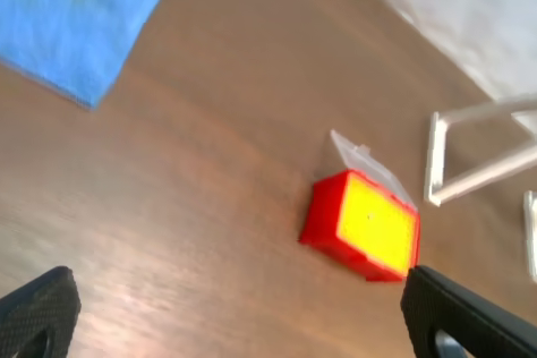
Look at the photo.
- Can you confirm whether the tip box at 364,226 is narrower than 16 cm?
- Yep.
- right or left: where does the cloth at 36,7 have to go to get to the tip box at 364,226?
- Right.
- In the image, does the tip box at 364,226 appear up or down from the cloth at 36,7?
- Down.
